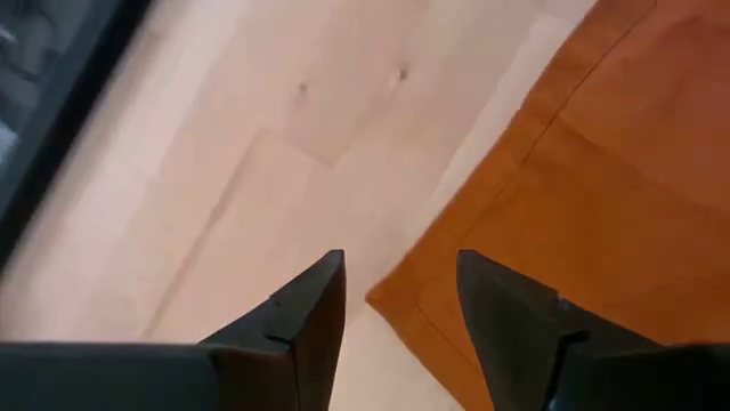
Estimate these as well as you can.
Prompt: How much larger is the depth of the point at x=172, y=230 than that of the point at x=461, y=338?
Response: roughly 4.8 cm

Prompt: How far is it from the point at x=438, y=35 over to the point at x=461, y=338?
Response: roughly 12.8 cm

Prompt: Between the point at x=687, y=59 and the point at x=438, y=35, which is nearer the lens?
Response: the point at x=687, y=59

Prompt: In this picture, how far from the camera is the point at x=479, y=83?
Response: roughly 15.4 cm

